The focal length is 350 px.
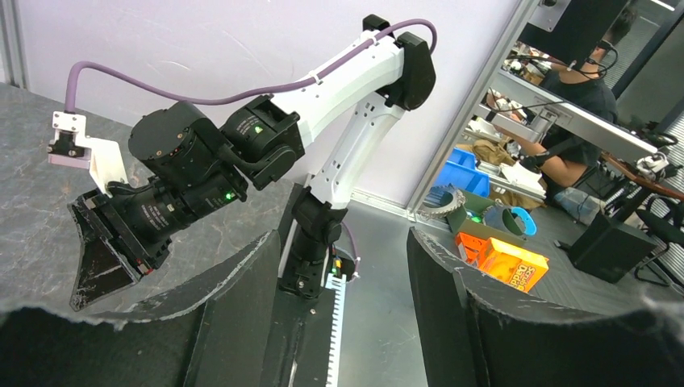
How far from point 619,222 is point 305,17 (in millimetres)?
3000

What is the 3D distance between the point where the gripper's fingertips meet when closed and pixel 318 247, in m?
0.491

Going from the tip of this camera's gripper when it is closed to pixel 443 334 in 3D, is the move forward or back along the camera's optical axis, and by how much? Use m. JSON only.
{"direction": "back", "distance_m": 0.053}

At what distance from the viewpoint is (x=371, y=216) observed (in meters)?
0.880

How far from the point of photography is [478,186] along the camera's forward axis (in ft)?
3.544

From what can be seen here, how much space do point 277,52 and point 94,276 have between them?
587 millimetres

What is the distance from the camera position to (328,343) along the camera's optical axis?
1.769 ft

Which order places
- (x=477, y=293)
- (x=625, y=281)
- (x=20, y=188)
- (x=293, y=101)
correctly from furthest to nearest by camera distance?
(x=625, y=281) → (x=20, y=188) → (x=293, y=101) → (x=477, y=293)

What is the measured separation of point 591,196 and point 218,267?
4.518 meters

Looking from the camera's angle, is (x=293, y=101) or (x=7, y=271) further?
(x=7, y=271)

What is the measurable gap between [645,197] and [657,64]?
215.1cm

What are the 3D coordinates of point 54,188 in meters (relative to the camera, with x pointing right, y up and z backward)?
(-0.504, 0.010, -0.593)

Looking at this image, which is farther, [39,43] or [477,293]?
[39,43]

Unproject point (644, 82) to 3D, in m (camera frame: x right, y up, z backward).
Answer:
(3.405, 1.284, -3.959)

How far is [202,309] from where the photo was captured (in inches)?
2.79

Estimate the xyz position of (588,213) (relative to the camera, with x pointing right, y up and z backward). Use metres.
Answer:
(2.514, -0.198, -3.604)

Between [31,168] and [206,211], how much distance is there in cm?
49.8

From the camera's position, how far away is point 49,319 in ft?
0.125

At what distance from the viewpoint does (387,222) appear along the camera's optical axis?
88.2cm

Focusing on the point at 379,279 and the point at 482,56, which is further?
the point at 482,56

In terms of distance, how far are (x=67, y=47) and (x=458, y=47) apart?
2.880 ft

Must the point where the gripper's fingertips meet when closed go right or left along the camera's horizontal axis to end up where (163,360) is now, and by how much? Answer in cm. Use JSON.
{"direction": "left", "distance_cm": 2.7}

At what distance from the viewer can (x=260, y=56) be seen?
775 mm

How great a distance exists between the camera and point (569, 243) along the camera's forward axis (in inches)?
121.09

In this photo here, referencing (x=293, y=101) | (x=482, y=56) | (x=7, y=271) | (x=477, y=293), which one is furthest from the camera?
(x=482, y=56)

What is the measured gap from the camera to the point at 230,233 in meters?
0.658

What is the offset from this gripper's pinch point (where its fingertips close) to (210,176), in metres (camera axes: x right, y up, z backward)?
(-0.128, 0.035, -0.180)
